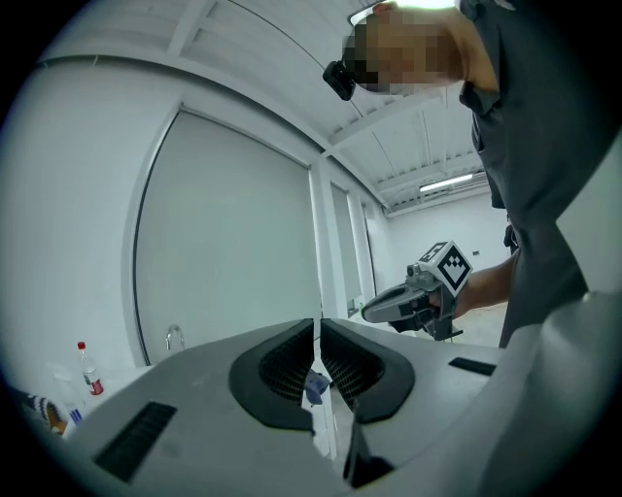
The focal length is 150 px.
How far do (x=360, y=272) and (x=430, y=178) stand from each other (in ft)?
7.377

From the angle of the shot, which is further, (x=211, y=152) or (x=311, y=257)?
(x=311, y=257)

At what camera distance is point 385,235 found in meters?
3.109

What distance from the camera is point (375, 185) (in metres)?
2.786

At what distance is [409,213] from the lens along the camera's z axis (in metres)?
3.128

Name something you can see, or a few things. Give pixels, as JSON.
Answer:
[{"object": "blue cloth", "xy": [317, 387]}]

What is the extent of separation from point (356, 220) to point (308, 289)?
1.485m

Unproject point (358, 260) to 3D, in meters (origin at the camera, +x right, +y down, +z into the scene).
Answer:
(0.699, 0.193, 2.297)

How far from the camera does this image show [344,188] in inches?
92.95

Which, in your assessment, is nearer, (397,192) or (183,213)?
(183,213)

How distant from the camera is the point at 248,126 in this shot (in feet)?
3.547

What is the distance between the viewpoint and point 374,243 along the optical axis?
9.654 ft

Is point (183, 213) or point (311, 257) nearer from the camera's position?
point (183, 213)

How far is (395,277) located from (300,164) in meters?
3.074

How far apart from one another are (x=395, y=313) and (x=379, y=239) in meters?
2.948

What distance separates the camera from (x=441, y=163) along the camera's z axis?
196.4cm

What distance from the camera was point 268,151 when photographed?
4.382 ft

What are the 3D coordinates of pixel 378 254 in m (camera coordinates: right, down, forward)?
(1.321, 0.127, 2.892)
